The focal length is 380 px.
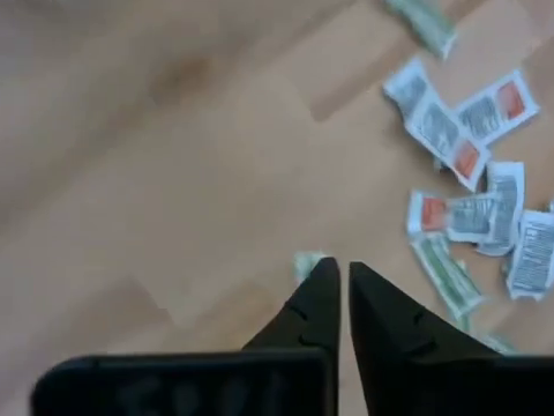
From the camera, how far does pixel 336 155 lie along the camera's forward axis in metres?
0.219

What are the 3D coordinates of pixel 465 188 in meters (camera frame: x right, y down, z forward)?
(0.122, -0.012, 0.229)

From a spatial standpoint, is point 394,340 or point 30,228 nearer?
point 394,340

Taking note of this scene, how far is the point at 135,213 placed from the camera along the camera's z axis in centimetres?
20.9

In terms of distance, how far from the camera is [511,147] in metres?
0.233

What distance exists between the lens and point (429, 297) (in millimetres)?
234

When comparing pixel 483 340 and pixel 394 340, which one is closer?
pixel 394 340

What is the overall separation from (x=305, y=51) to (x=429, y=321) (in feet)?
0.599

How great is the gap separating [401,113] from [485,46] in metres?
0.073

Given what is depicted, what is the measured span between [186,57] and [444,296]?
0.695 feet

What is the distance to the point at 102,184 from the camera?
0.205 meters

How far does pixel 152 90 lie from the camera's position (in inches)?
8.04

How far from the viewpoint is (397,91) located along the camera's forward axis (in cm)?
21.8

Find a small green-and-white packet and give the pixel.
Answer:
(309, 266)

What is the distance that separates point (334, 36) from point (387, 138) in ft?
0.218

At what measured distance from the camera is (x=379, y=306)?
0.074 m

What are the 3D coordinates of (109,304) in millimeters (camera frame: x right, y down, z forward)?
(-90, 52, 211)
